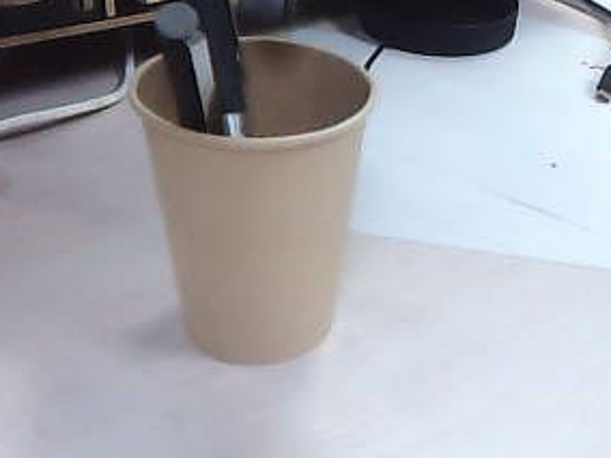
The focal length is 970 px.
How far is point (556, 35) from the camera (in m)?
0.614
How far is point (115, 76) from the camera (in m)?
0.509
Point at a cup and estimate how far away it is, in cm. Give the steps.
Location: (257, 203)
Endpoints: (165, 220), (352, 182)
Apparent size = √((352 - 165)² + (220 - 182)²) = 191 px
True size ≈ 6.1 cm
Distance = focal length · true size / apparent size = 970 · 6.1 / 191 = 31.0 cm
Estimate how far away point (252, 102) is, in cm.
33.9
